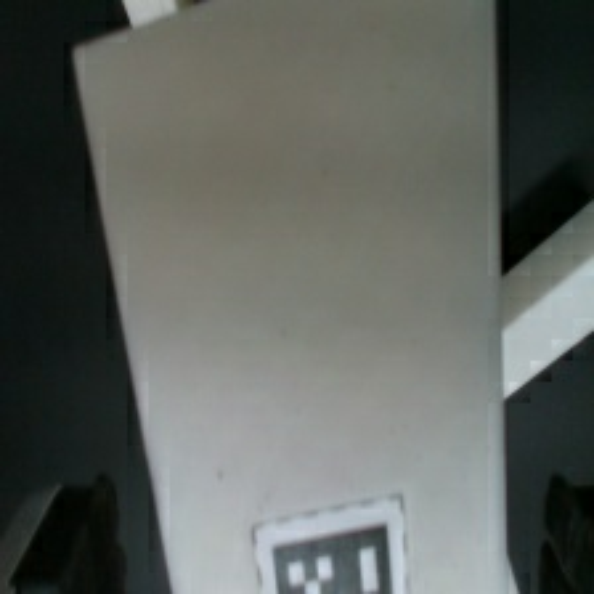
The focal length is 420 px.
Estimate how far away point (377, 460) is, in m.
0.067
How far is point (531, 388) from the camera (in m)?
0.240
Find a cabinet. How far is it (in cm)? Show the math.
Pixel: (306, 293)
Opposite edges: (120, 302), (497, 293)
Size in the image = √((497 - 120)² + (302 - 293)²) = 377 px
True size ≈ 5.6 cm
Distance = focal length × true size / size in the image = 420 × 5.6 / 377 = 6.2 cm
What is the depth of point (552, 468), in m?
0.249
